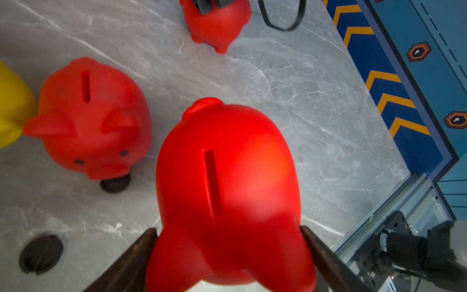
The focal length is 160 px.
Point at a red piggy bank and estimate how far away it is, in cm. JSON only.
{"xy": [227, 177], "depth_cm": 8.0}
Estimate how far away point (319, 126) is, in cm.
39.7
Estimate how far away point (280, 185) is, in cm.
8.5
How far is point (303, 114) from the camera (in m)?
0.386
